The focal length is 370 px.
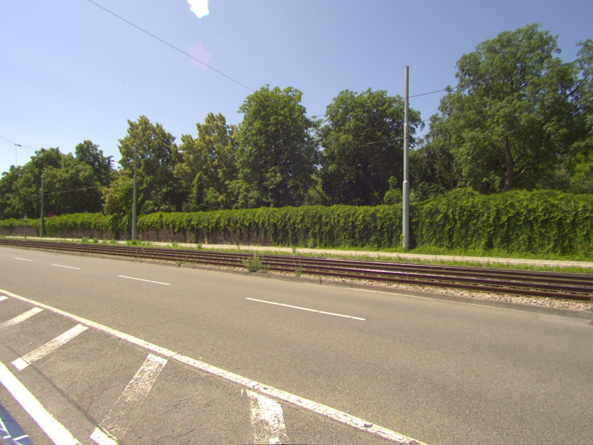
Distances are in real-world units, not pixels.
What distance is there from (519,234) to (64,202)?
70094mm

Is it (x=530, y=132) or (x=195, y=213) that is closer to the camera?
(x=530, y=132)

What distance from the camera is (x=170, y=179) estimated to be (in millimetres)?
48267

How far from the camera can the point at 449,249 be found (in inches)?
787

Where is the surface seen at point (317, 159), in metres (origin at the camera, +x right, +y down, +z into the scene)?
(1.80, -5.39, 32.72)

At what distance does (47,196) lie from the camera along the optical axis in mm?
69596

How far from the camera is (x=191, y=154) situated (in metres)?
44.9

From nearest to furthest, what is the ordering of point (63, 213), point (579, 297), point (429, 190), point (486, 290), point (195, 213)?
point (579, 297) < point (486, 290) < point (195, 213) < point (429, 190) < point (63, 213)

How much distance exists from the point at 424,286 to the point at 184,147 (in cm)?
3858

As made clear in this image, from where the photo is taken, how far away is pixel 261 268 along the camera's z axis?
12.0 meters

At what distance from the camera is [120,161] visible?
150 feet

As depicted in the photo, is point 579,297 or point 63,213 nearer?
point 579,297

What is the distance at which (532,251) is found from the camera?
58.2ft

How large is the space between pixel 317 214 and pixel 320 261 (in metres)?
8.00

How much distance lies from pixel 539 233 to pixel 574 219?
4.77 ft

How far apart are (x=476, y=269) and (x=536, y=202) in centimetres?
667

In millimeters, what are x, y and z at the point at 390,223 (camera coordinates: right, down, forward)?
(5590, 22, 22179)

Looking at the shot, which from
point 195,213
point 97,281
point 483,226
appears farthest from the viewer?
point 195,213

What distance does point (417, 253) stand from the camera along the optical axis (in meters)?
20.4

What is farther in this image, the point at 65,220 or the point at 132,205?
the point at 65,220

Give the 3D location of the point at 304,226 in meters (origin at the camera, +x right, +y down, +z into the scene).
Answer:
(0.54, 0.24, 26.21)

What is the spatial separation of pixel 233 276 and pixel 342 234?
43.2 ft

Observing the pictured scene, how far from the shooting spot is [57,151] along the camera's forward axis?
70.6 m
